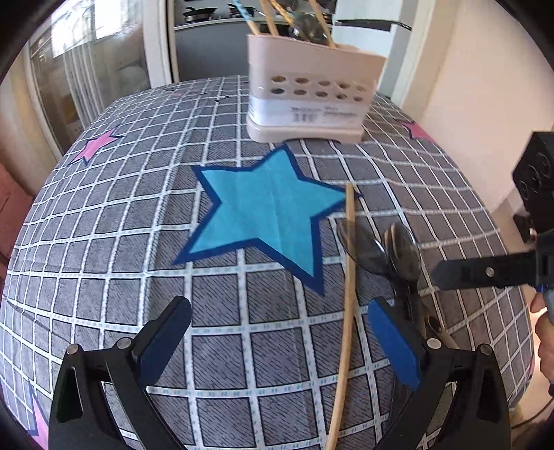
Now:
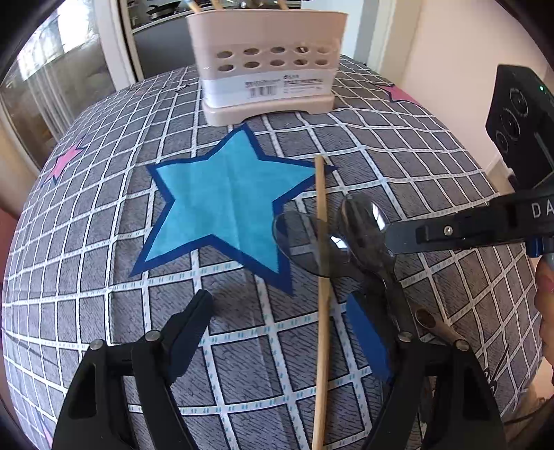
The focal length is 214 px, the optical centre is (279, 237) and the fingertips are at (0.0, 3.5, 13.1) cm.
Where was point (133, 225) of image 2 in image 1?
[177, 218]
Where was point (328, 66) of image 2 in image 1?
[362, 103]
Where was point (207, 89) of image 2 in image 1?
[256, 107]
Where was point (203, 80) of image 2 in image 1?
[254, 97]
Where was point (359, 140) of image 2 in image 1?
[382, 173]
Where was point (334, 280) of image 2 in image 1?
[357, 287]
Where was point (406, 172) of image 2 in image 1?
[419, 205]
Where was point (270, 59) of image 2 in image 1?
[316, 90]
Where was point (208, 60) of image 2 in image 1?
[263, 81]
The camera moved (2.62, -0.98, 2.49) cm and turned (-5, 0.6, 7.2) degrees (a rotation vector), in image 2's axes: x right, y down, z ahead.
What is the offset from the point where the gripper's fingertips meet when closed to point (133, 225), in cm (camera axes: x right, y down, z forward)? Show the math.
In image 1: (177, 218)
Lens distortion: too large to triangulate
Estimated depth ≈ 14.4 cm
Right of the camera ≈ -11.9 cm
Down from the camera ≈ -1.0 cm
Offset = (right, down, depth) − fingertips = (-11.9, -1.0, 14.4) − (0.0, 3.5, 13.1) = (-11.9, -4.5, 1.3) cm
Would the fingertips close on that exact spot? no
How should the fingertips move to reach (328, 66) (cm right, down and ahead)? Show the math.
In image 1: (362, 103)
Lens distortion: too large to triangulate
Estimated depth ≈ 17.1 cm
Right of the camera ≈ 5.2 cm
Down from the camera ≈ -18.2 cm
Offset = (right, down, depth) − fingertips = (5.2, -18.2, 17.1) − (0.0, 3.5, 13.1) = (5.2, -21.7, 4.0) cm
Would the fingertips close on that exact spot? no
